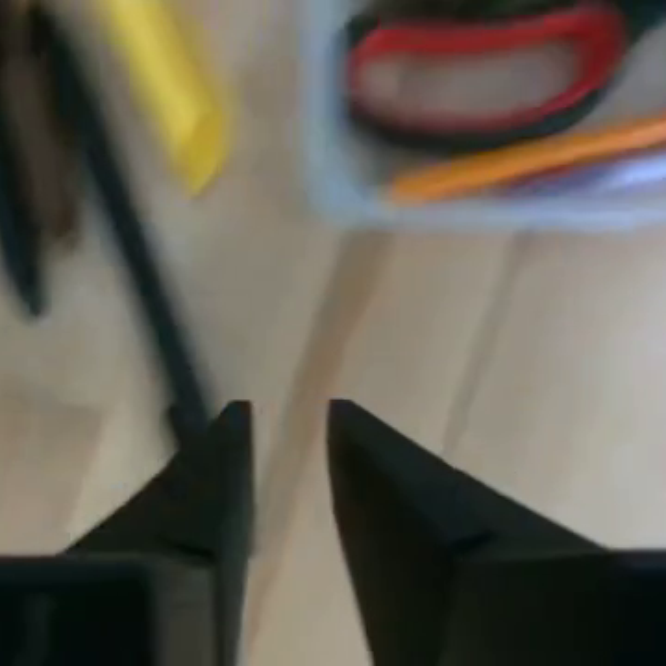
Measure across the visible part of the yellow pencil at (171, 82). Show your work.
Physical size ~ 2.0 cm
Edge pixels: (137, 101), (207, 64)
Apparent size = sqrt((207 - 137)**2 + (101 - 64)**2) = 79 px
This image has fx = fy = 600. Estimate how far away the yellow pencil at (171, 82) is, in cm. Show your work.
Depth = focal length * physical size / apparent size = 600 * 2.0 / 79 = 15.2 cm
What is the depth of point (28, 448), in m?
0.154
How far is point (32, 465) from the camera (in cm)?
15.4
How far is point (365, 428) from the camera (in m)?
0.093
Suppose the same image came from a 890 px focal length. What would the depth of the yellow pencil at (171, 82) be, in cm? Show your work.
Depth = focal length * physical size / apparent size = 890 * 2.0 / 79 = 22.5 cm
